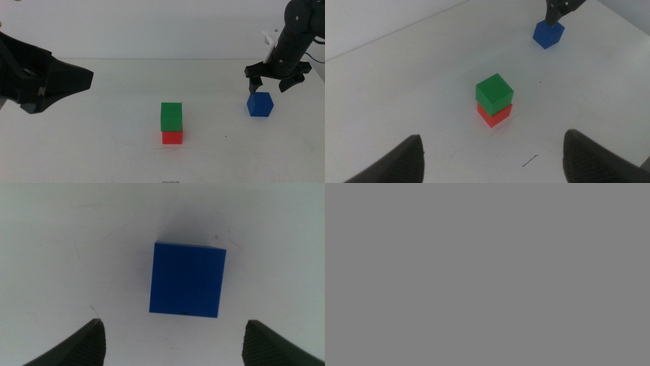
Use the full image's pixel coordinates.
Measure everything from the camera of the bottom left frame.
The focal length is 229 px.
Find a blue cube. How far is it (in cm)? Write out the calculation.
Pixel: (187, 279)
Opposite edges: (183, 315), (190, 245)
Size in the image = √((190 - 183)² + (315 - 245)²) = 70 px
Real size ≈ 5.1 cm
Depth = focal length × real size / size in the image = 229 × 5.1 / 70 = 16.7 cm
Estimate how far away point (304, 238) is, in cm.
21.2
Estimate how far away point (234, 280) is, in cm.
21.8
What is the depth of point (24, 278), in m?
0.221
